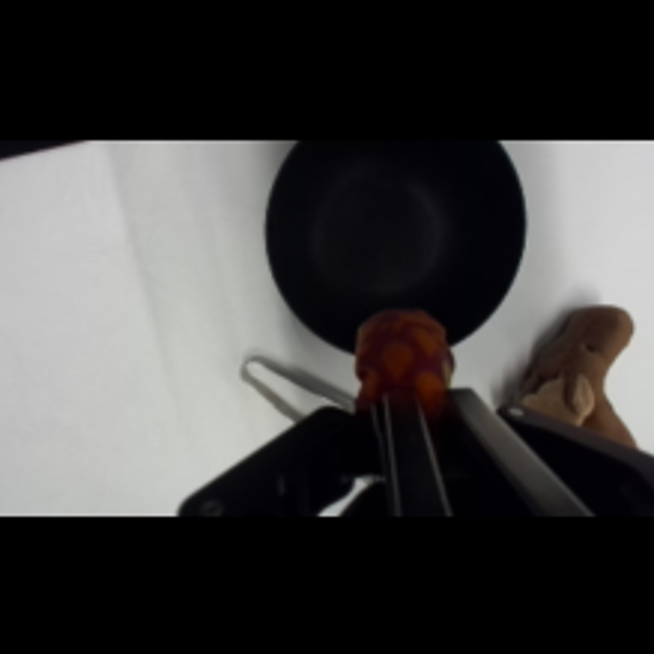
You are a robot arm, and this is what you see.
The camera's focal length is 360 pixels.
1. Which object lies further away from the lens, the spot at pixel [192, 368] or the spot at pixel [282, 231]?
The spot at pixel [192, 368] is further.
2. Which object lies further away from the lens, the spot at pixel [413, 374] or the black bowl at [395, 234]?
The black bowl at [395, 234] is further.
3. how far is the black bowl at [395, 234] from the spot at pixel [165, 321] in real life
Answer in millimetres.
About 212 mm apart.
4. What's the distance between the spot at pixel [282, 231] and the spot at pixel [497, 315]? Answer in millimetres.
Just about 197 mm.
